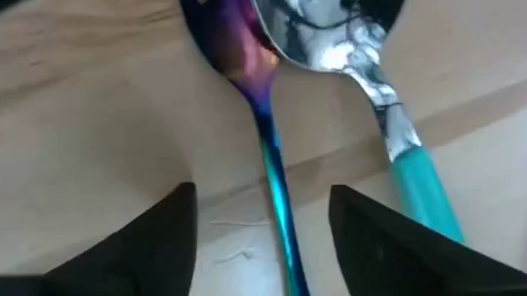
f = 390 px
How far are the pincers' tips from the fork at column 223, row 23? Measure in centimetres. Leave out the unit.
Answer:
5.1
